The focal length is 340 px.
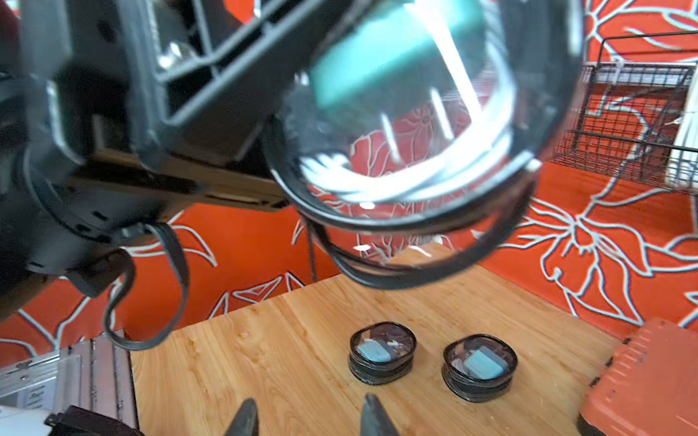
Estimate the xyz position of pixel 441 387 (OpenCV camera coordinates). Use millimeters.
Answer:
(126, 224, 493)

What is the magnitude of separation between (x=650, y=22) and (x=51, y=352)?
1.015 metres

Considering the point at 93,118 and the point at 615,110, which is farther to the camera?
the point at 615,110

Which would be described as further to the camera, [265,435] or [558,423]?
[558,423]

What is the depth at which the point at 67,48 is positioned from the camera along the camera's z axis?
0.069 m

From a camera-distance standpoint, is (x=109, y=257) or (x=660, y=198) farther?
(x=660, y=198)

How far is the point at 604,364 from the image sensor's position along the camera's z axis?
1.855ft

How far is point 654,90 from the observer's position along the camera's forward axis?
1.777 feet

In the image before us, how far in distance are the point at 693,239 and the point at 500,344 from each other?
0.317m

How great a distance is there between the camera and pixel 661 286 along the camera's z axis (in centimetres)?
59.7

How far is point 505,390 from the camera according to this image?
492 millimetres

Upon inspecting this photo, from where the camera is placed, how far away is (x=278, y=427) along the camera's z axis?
0.411 m

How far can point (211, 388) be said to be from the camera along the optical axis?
1.476ft

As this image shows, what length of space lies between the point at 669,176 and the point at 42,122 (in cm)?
58.0

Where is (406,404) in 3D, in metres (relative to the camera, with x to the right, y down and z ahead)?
(0.074, 0.234, 0.462)

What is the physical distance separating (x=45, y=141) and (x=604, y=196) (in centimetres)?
75.6

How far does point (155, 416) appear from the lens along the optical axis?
403 millimetres

